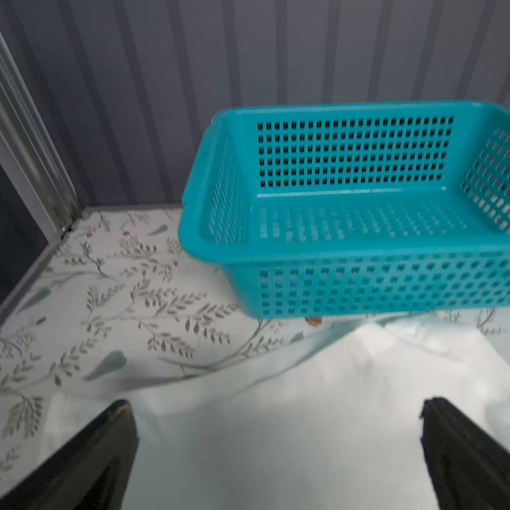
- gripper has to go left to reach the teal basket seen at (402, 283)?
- no
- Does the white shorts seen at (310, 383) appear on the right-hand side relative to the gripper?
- yes
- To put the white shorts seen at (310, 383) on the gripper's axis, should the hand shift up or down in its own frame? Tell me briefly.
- It's down.
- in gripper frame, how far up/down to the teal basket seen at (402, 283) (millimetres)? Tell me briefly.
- It's 39 millimetres down.
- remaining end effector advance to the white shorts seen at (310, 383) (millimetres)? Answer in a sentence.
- Only counting the approach direction, the white shorts seen at (310, 383) is forward of the fingertip plane by 91 millimetres.
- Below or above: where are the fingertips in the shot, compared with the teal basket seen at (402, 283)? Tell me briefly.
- In the shot, the fingertips are below the teal basket seen at (402, 283).
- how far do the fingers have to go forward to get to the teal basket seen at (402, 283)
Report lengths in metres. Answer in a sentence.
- The gripper's remaining advance to be level with the teal basket seen at (402, 283) is 0.126 metres.
